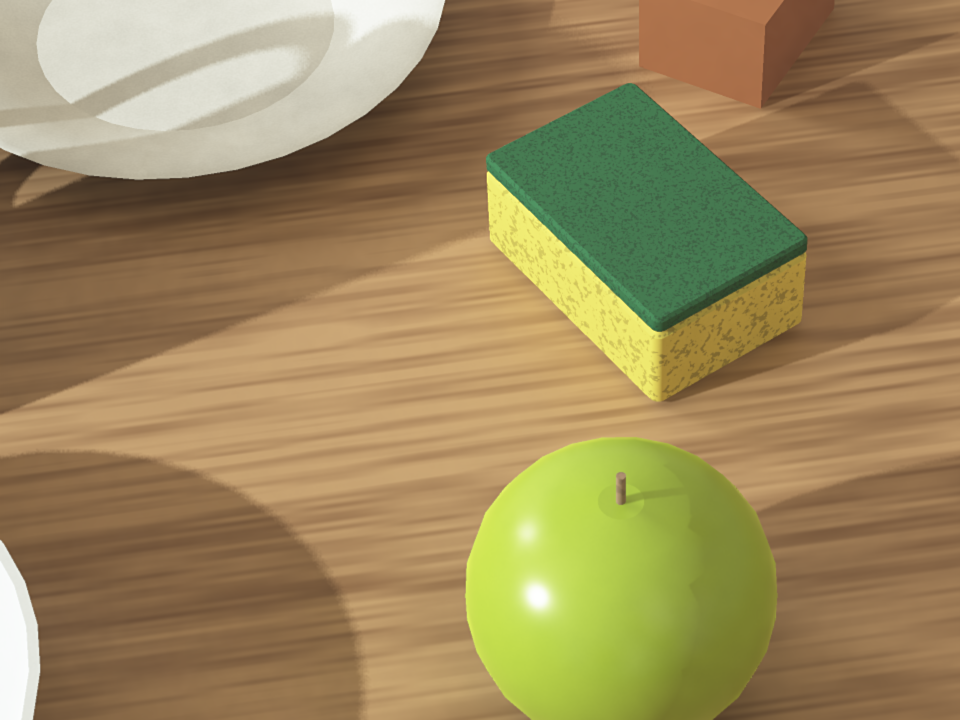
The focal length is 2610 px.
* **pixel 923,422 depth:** 773 millimeters
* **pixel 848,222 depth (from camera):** 830 millimeters
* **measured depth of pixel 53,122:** 861 millimeters
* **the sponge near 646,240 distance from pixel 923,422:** 98 millimeters
